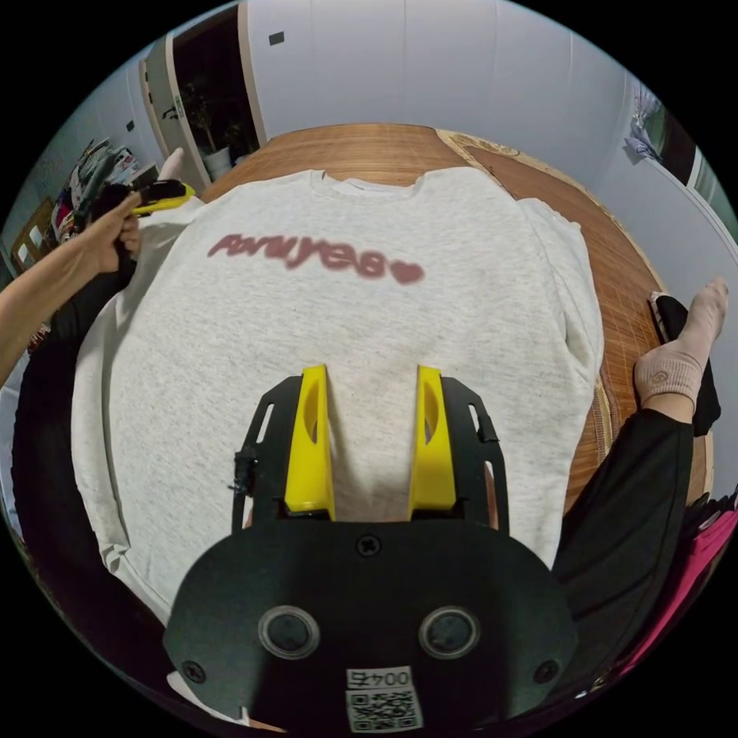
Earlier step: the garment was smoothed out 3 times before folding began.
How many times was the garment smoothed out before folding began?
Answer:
3 times
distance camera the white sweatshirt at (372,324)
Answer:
About 19.4 cm.
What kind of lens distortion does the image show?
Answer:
Circular fisheye distortion
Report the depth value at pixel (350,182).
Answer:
About 31.5 cm.
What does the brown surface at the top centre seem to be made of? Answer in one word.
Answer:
Wood
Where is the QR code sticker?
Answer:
The QR code sticker is on the black body of the gripper.
